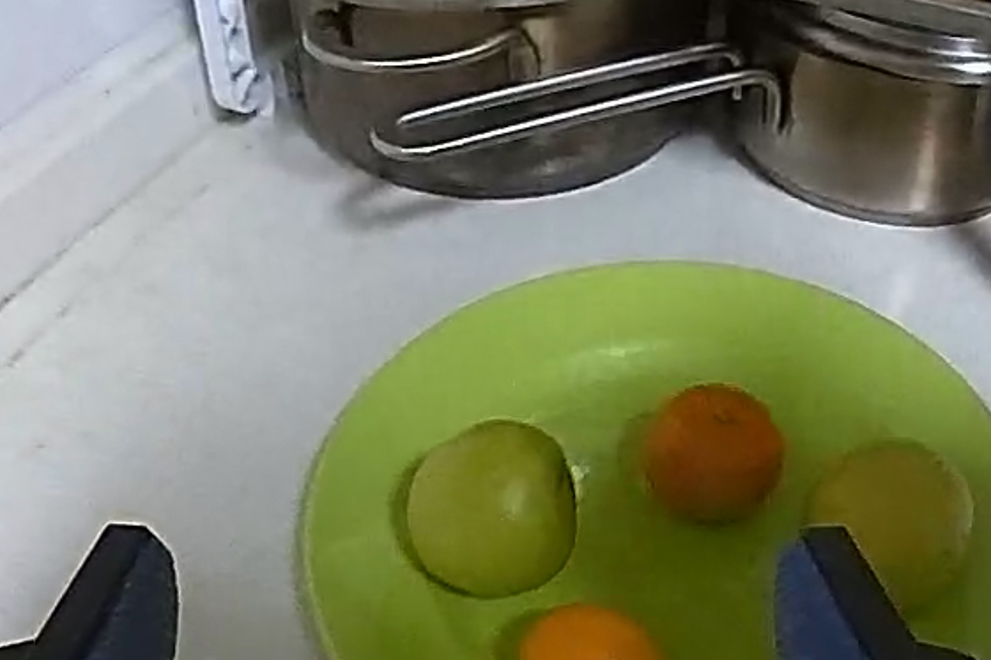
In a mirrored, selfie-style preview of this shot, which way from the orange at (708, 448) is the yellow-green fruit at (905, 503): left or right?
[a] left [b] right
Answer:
[a] left
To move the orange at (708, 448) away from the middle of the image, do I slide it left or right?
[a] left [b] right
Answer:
[b] right
